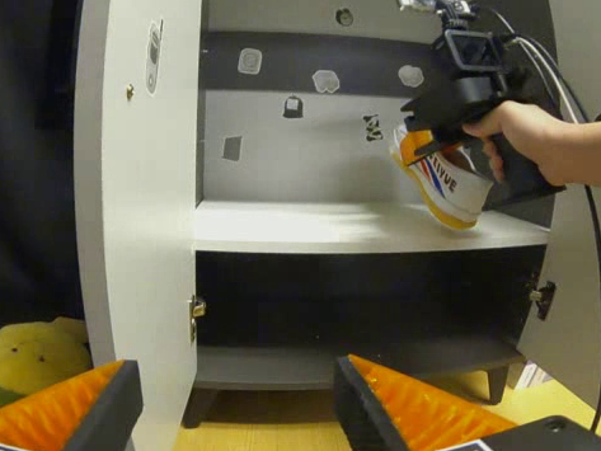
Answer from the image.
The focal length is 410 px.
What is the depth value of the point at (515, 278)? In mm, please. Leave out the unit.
563
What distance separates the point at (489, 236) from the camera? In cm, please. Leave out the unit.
46.9
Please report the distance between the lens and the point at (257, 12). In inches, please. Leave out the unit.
23.9
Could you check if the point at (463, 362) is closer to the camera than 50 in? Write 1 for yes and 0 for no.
1
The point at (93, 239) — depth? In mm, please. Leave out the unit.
168
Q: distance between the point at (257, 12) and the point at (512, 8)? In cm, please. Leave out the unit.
44.2
